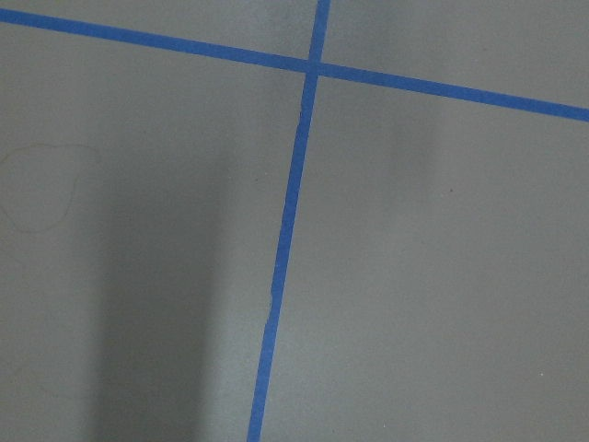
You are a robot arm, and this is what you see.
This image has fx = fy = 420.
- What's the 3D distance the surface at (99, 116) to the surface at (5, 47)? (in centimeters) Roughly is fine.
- 9 cm
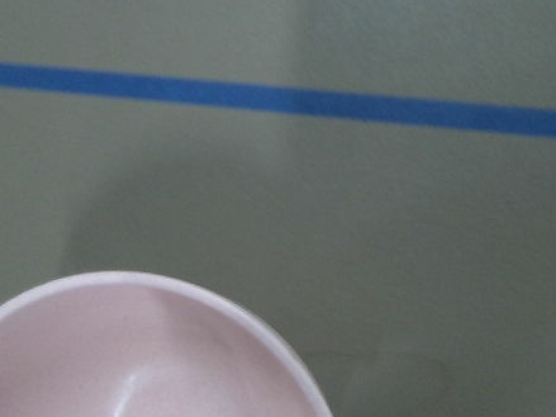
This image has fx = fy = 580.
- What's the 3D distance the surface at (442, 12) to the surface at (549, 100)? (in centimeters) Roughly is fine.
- 5 cm
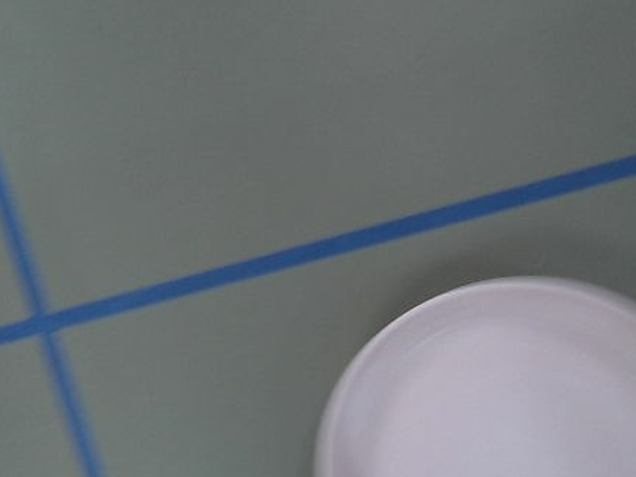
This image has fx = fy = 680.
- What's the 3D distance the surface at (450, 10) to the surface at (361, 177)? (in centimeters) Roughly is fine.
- 9 cm
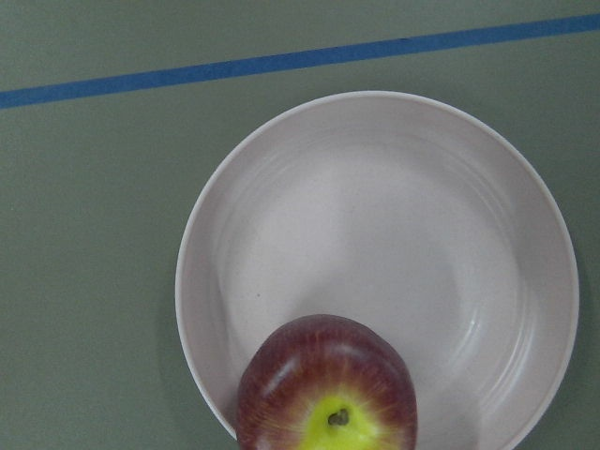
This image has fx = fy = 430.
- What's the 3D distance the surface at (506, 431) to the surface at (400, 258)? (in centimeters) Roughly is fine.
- 10 cm
